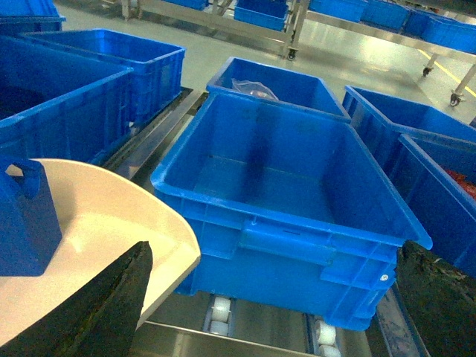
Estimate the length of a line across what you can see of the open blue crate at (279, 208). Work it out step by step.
True size: about 31.1 cm
Endpoints: (151, 181), (429, 240)
Size in pixels = sqrt((429 - 151)^2 + (240 - 181)^2) = 284 px
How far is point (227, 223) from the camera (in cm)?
31.7
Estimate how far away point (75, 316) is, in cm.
6.7
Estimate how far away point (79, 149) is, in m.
0.533
